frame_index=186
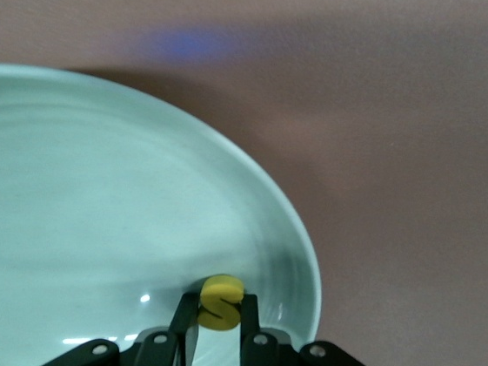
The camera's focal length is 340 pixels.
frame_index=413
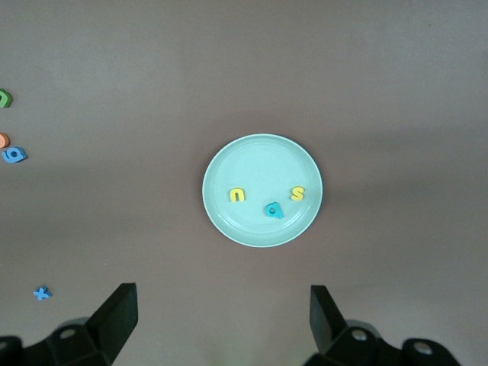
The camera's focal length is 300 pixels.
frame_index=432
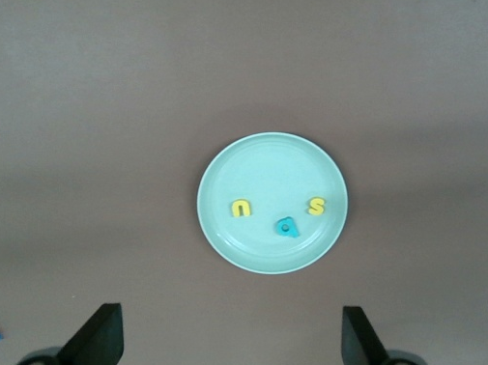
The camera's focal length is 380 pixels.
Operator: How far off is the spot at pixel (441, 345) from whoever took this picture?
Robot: 57.0 cm
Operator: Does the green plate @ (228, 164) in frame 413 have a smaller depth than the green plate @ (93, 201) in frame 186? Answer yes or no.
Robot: No
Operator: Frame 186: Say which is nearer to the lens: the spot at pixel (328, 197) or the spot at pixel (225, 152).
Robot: The spot at pixel (225, 152)
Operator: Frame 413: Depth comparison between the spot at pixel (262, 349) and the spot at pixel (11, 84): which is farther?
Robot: The spot at pixel (262, 349)
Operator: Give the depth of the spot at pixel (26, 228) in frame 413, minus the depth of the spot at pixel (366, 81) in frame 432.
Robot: 7.5 cm
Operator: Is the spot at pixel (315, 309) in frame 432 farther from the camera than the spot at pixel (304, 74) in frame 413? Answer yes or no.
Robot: Yes
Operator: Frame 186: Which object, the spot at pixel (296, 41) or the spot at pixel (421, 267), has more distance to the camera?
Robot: The spot at pixel (421, 267)
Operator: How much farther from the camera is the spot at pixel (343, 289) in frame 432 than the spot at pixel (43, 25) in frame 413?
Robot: 10.6 cm
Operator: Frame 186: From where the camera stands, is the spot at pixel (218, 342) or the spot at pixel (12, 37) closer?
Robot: The spot at pixel (12, 37)
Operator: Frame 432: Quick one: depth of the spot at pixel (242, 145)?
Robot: 48.6 cm
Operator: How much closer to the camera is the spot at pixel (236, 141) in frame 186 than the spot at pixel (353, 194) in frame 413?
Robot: 38.1 cm
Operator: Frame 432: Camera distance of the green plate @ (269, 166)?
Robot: 50.2 cm
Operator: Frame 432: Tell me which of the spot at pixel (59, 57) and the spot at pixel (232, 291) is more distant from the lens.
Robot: The spot at pixel (232, 291)
